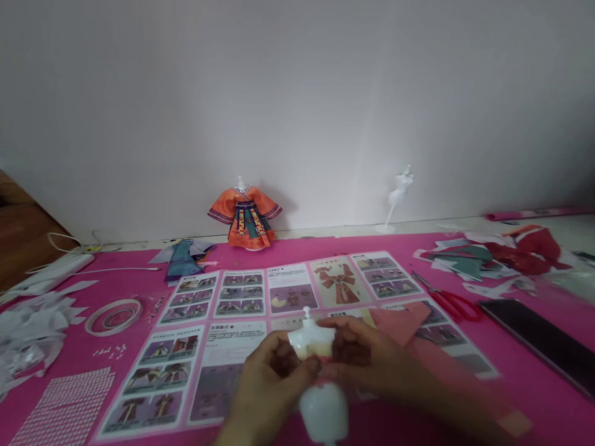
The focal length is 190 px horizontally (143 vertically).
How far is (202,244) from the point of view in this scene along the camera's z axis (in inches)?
22.51

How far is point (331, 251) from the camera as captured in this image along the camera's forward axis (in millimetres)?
548

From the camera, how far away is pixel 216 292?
1.272 ft

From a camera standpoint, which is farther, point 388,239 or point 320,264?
point 388,239

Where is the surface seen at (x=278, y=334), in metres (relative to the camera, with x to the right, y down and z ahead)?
(-0.024, 0.183, 0.233)

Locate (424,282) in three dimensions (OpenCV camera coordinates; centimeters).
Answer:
(27.5, 17.4, 43.1)

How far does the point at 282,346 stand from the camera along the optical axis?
0.761 ft

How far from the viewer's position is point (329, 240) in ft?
2.00

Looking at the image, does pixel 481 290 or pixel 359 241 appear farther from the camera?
pixel 359 241

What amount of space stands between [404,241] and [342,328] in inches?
17.66

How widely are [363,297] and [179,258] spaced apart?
1.493ft

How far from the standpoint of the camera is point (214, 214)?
48.1 centimetres

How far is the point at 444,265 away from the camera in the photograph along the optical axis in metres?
0.47

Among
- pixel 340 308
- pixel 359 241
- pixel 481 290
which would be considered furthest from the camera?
pixel 359 241

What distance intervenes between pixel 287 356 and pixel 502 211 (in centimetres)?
89.0

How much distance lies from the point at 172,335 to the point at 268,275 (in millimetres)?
218

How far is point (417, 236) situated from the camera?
2.038ft

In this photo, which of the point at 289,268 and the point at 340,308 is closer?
the point at 340,308

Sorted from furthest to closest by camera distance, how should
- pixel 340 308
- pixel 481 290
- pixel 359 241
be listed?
pixel 359 241
pixel 481 290
pixel 340 308

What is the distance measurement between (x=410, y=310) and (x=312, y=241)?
1.067ft

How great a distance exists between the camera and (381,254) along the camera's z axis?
48.7 cm

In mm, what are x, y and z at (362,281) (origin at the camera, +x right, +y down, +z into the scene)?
(137, 165, 414)

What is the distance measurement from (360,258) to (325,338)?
28.2cm
